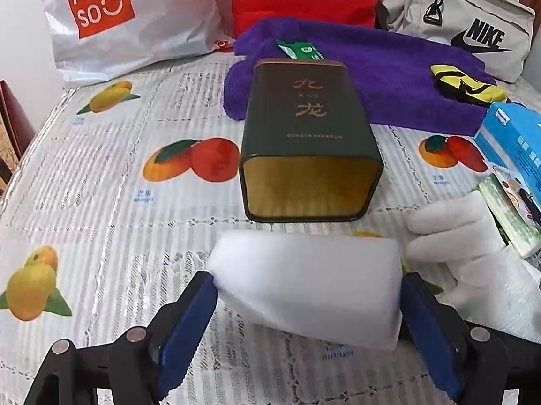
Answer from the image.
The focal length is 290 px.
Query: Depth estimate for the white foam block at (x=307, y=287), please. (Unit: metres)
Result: 0.106 m.
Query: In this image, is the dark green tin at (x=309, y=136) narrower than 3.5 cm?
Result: No.
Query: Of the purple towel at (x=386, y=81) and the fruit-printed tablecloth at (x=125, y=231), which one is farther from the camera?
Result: The purple towel.
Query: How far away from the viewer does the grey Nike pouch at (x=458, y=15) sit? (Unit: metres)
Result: 0.356 m.
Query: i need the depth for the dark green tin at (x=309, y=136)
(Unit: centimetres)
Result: 15.6 cm.
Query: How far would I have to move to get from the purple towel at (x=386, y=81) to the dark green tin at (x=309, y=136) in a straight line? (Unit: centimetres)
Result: 23.4 cm.
